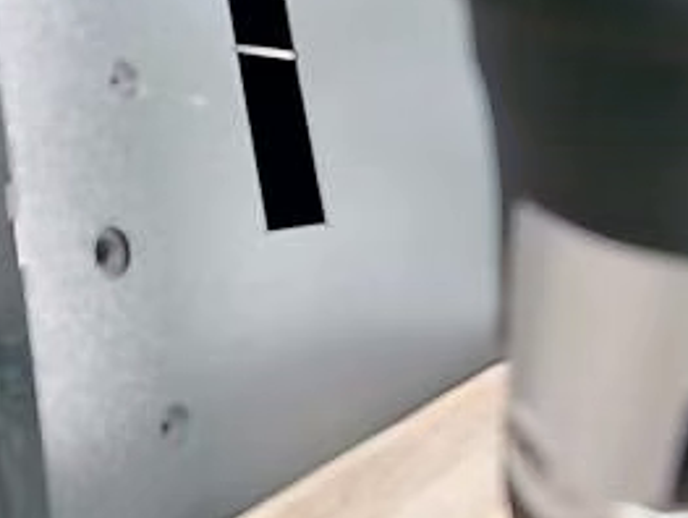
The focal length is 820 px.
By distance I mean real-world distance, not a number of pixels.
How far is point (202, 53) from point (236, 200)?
48 millimetres

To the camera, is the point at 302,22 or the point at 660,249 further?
the point at 302,22

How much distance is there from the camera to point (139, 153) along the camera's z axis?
222 millimetres

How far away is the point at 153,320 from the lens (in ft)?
0.709

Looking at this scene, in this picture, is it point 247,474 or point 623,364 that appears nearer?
point 623,364

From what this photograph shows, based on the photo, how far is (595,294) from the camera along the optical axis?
70 millimetres

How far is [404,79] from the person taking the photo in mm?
368

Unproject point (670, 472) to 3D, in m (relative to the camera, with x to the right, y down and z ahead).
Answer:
(0.027, 0.018, 0.077)

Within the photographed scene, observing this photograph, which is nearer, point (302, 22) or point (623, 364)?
point (623, 364)

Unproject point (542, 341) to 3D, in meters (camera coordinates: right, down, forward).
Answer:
(0.017, 0.007, 0.075)

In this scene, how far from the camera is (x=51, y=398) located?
186mm

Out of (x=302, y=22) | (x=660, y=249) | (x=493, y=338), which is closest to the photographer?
(x=660, y=249)

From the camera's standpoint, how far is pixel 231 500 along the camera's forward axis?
0.229 metres

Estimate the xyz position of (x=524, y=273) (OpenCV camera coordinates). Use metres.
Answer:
(0.015, 0.001, 0.074)

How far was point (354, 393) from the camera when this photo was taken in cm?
28.9

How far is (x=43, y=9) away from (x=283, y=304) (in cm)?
11.8

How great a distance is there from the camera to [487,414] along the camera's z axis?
0.975 ft

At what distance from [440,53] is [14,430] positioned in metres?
0.292

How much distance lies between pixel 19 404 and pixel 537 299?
146mm

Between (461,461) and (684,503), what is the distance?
6.68 inches

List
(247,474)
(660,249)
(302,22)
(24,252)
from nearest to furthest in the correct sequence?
(660,249) < (24,252) < (247,474) < (302,22)

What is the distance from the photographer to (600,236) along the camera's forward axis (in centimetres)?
6.6
